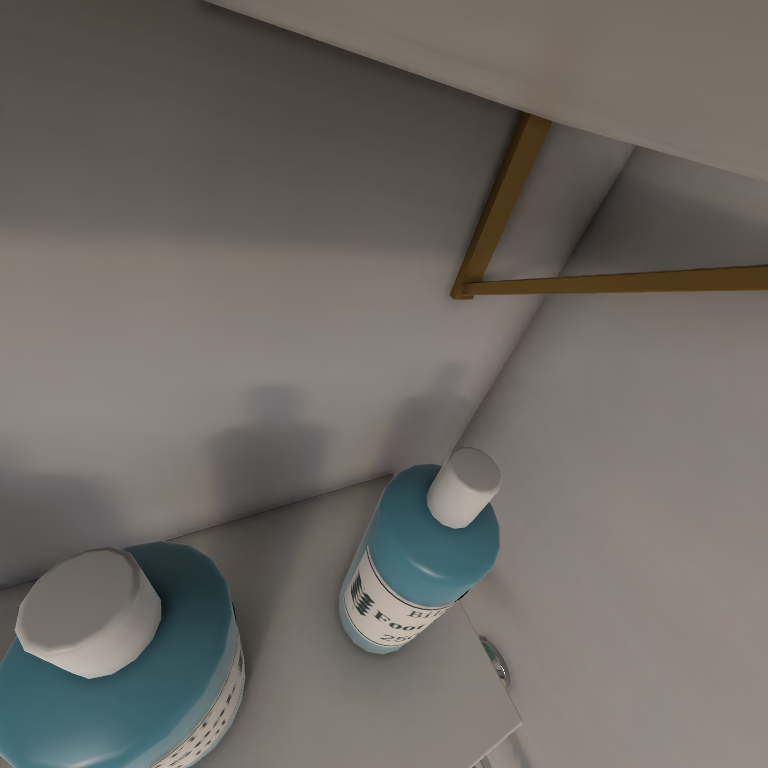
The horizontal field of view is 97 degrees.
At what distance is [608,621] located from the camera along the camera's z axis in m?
0.265

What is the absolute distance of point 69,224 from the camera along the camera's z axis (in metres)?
0.121

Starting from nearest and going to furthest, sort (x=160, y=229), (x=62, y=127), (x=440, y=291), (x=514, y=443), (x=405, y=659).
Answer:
(x=62, y=127), (x=160, y=229), (x=440, y=291), (x=405, y=659), (x=514, y=443)

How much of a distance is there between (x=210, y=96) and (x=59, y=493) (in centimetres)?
22.8

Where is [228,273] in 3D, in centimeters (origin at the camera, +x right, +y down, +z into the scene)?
(-7.2, -5.1, 15.6)

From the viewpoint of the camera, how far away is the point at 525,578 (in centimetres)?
33.5

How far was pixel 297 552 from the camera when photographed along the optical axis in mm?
297

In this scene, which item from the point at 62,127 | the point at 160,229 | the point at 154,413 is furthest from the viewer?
the point at 154,413

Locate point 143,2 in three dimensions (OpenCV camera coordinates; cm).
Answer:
(-6.8, -10.8, 9.6)

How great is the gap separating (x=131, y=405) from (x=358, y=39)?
0.625 feet

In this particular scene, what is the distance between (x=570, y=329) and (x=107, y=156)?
280 mm

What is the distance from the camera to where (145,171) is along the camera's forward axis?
0.394 ft

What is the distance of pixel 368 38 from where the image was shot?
0.203 ft

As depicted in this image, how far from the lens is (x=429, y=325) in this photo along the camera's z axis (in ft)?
0.786

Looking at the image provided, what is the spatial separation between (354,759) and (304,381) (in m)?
0.243

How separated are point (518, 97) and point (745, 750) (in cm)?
36.1

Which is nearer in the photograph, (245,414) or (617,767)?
(245,414)

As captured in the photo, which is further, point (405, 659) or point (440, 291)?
point (405, 659)

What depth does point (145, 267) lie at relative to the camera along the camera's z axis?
140mm

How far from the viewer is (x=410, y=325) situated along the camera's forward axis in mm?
231

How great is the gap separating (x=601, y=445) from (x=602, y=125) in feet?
0.728

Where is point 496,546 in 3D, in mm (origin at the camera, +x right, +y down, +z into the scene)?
(58, 83, 173)

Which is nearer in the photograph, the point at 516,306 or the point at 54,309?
the point at 54,309
